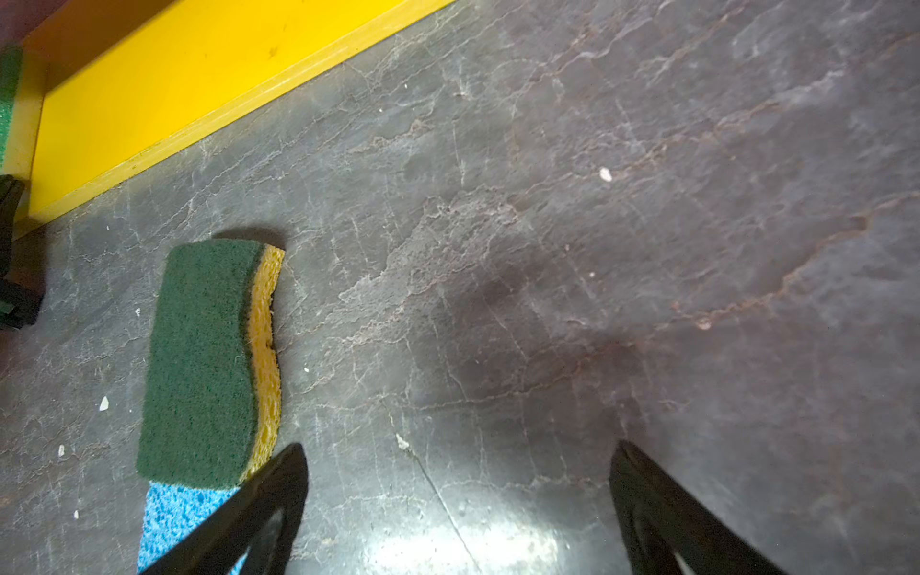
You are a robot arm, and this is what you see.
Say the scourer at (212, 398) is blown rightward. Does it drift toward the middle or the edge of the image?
the middle
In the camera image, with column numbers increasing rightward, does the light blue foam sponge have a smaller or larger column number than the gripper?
smaller
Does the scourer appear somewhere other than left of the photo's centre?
no
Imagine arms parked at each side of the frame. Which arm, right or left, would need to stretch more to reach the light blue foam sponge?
right
